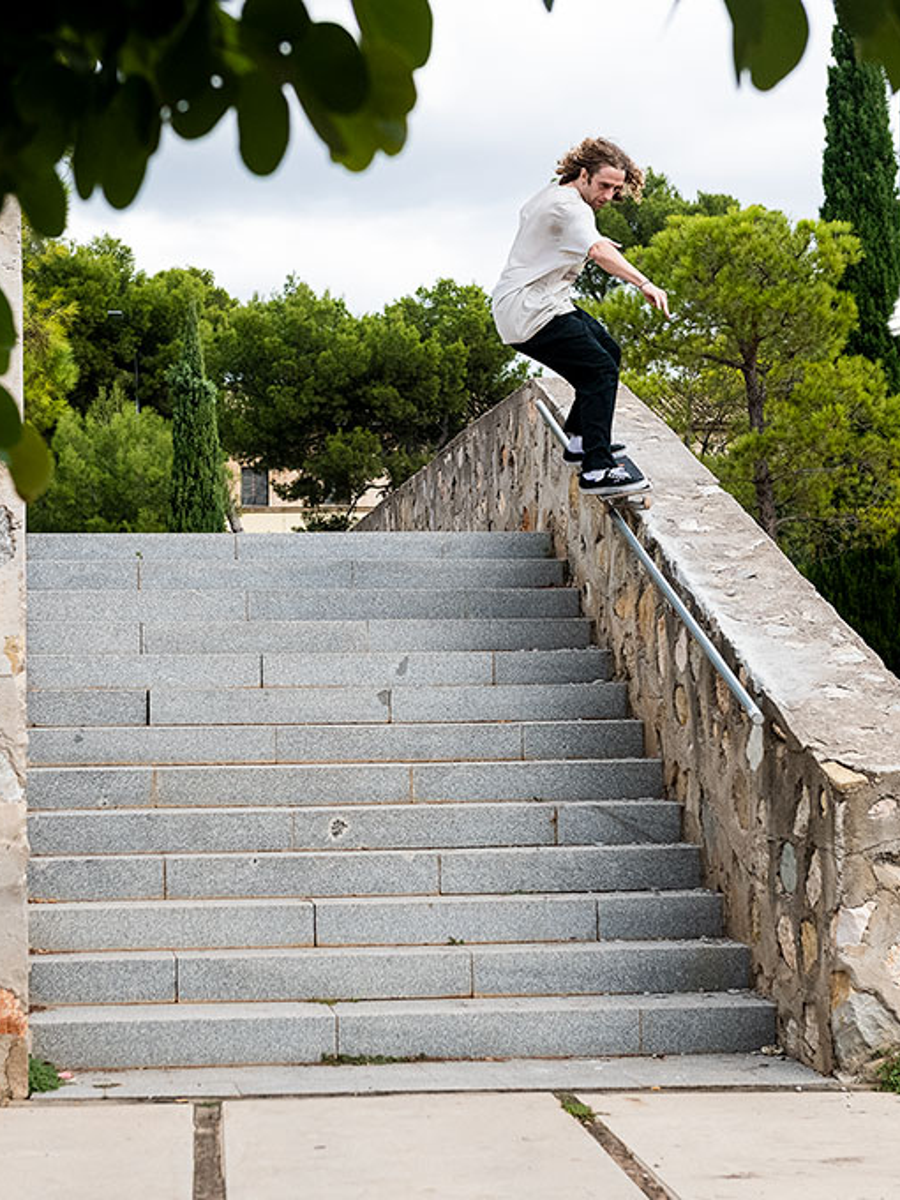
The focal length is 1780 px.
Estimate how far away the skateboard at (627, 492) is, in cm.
713.7
